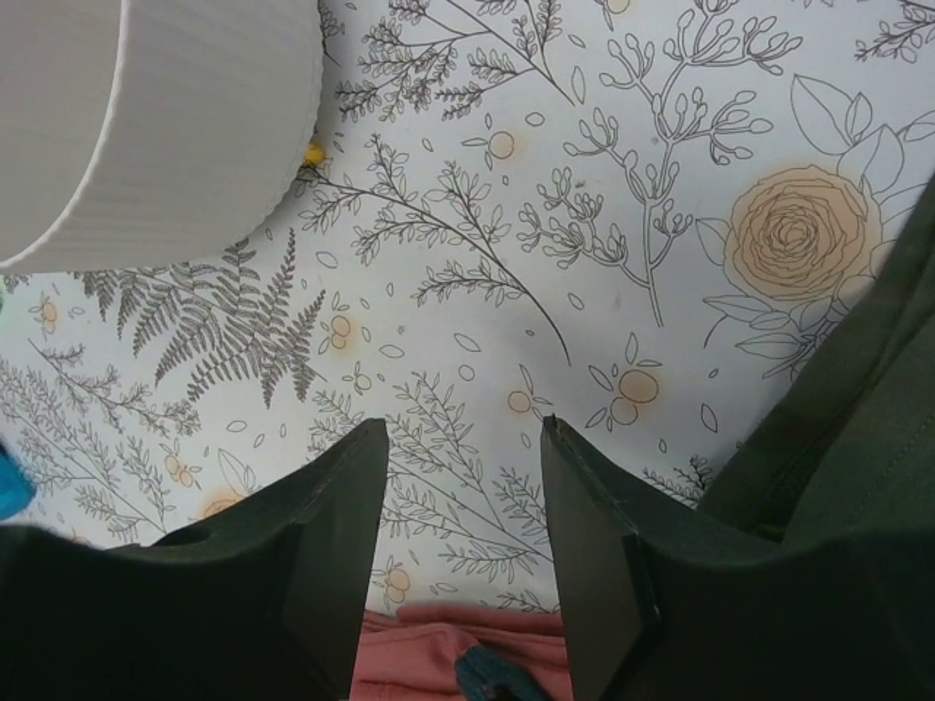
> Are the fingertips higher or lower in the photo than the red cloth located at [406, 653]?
Higher
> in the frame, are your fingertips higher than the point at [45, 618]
Yes
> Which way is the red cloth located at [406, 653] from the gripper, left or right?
Left
